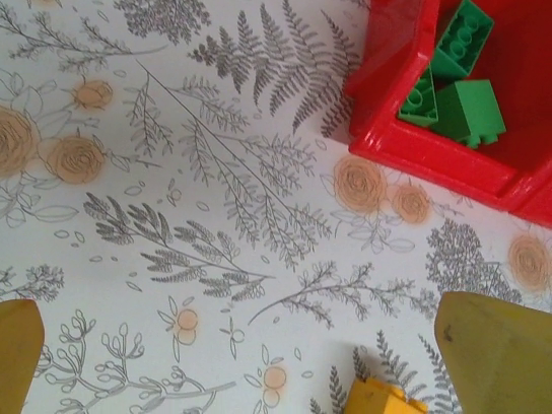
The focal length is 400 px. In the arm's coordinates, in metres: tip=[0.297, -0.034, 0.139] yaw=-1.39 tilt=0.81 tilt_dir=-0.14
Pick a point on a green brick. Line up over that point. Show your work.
Green brick: at (417, 110)
Where the gripper would land: (163, 306)
Error right in the image ≈ 0.164 m
Error up in the image ≈ 0.124 m
Image right, in the arm's axes = (cos(yaw), sin(yaw)) = (cos(-1.39), sin(-1.39)) = (0.180, -0.984)
Image up, in the arm's axes = (-sin(yaw), cos(yaw)) = (0.984, 0.180)
Move = error right · image right + error up · image up = 0.164 · (0.180, -0.984) + 0.124 · (0.984, 0.180) = (0.152, -0.139) m
Target = tip + move = (0.297, -0.034) + (0.152, -0.139) = (0.449, -0.173) m
Distance to move = √(0.152² + (-0.139)²) = 0.206 m
Lined up already (within 0.02 m)? 0.206 ≥ 0.02, so no
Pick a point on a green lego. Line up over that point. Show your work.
Green lego: at (469, 112)
Where the gripper would land: (163, 306)
Error right in the image ≈ 0.191 m
Error up in the image ≈ 0.118 m
Image right, in the arm's axes = (cos(yaw), sin(yaw)) = (cos(-1.39), sin(-1.39)) = (0.180, -0.984)
Image up, in the arm's axes = (-sin(yaw), cos(yaw)) = (0.984, 0.180)
Move = error right · image right + error up · image up = 0.191 · (0.180, -0.984) + 0.118 · (0.984, 0.180) = (0.150, -0.167) m
Target = tip + move = (0.297, -0.034) + (0.150, -0.167) = (0.447, -0.201) m
Distance to move = √(0.150² + (-0.167)²) = 0.224 m
Lined up already (within 0.02 m)? 0.224 ≥ 0.02, so no
